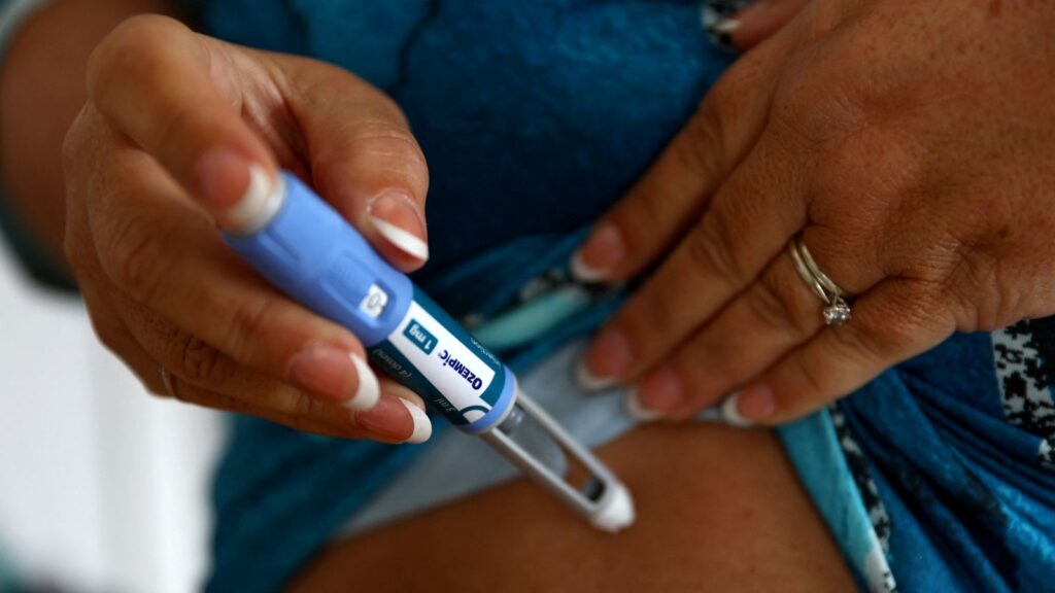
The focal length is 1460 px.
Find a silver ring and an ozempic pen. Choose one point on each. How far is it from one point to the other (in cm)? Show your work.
Silver ring: at (821, 284), depth ≈ 40.0 cm
Ozempic pen: at (413, 340), depth ≈ 33.8 cm
Offset in the image plane ≈ 10.8 cm
Depth offset = 40.0 − 33.8 = 6.2 cm
Total distance = √(offset in the image plane² + depth offset²) = √(10.8² + 6.2²) = 12.5 cm
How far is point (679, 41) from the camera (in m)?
0.43
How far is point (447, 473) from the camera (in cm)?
45.0
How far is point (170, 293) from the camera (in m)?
0.34
